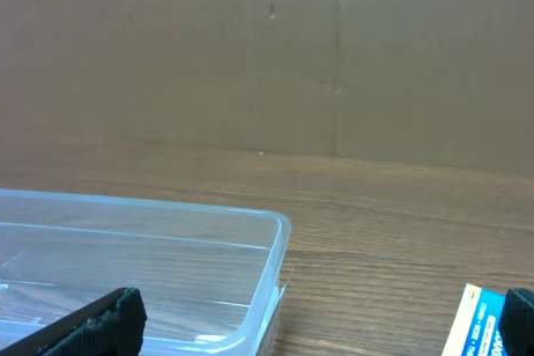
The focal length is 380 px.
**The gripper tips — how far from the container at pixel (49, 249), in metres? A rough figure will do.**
It measures 0.35 metres.

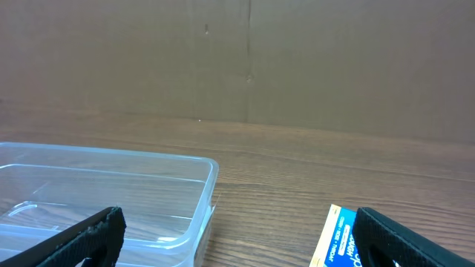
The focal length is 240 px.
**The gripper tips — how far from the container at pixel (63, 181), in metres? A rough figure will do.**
It measures 0.35 metres.

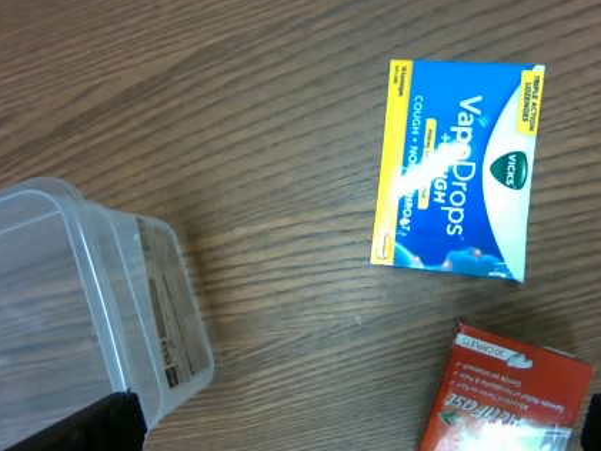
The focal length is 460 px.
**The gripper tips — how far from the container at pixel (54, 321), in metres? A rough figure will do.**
It measures 0.30 metres.

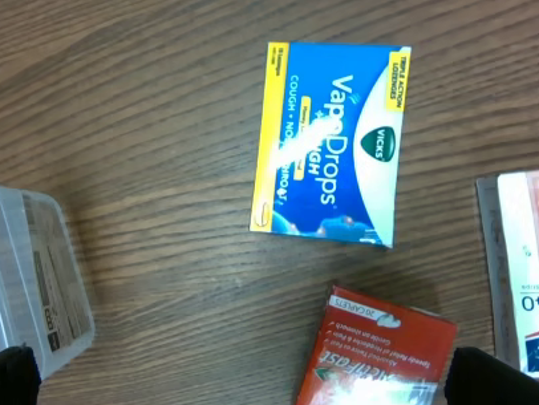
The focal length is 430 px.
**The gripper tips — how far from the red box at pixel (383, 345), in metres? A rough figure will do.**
It measures 0.17 metres.

